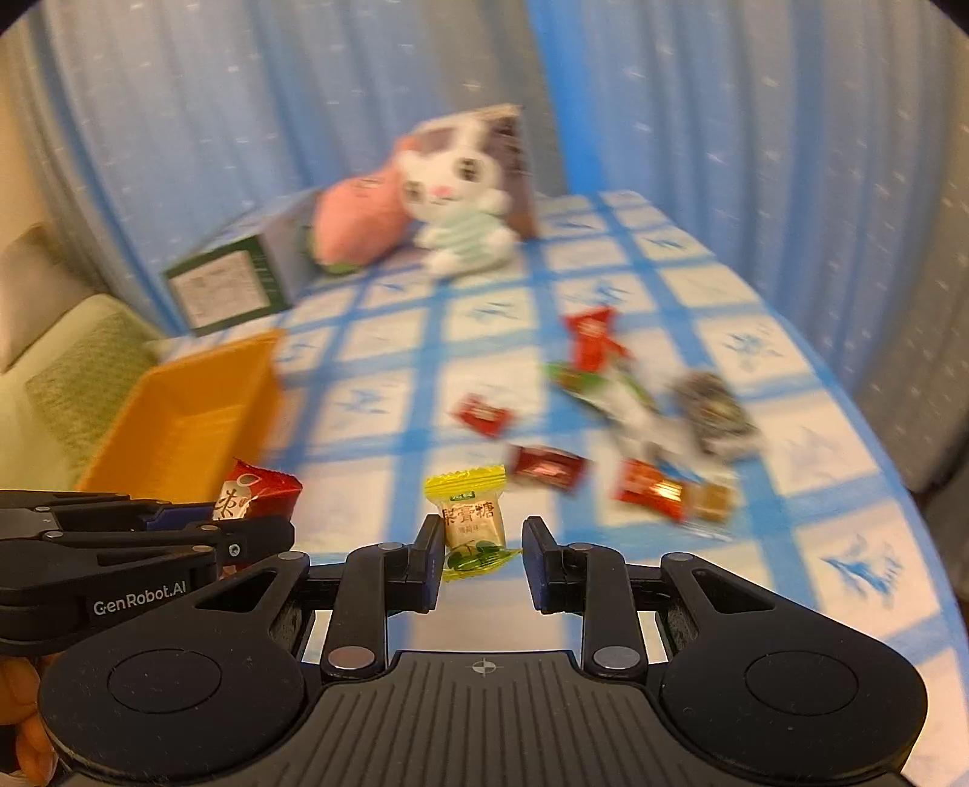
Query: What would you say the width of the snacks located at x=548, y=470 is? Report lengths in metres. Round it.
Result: 0.03 m
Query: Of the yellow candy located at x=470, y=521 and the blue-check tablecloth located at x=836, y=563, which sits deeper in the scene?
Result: the blue-check tablecloth
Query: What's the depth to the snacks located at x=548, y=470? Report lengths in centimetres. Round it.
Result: 30 cm
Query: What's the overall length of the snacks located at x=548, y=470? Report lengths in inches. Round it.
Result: 2 in
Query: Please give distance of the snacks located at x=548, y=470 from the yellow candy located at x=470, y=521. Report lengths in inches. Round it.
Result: 6 in
